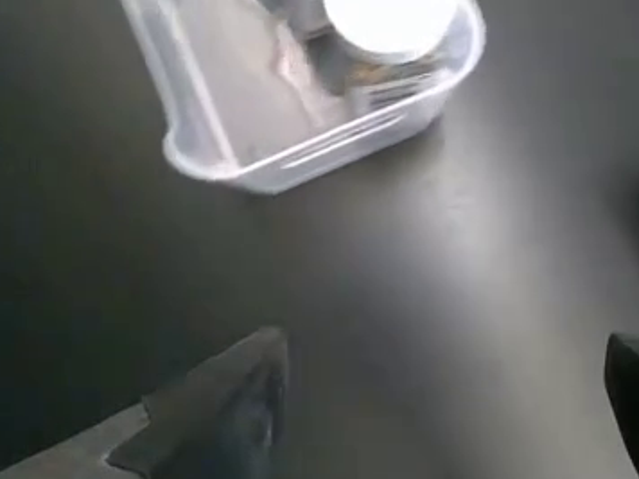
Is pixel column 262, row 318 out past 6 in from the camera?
Yes.
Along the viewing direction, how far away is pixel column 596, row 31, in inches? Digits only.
12
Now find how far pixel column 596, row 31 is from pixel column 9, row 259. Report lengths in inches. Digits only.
14
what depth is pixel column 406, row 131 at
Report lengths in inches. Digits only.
12
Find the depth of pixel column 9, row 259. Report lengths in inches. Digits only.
13
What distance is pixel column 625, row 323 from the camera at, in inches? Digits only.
11
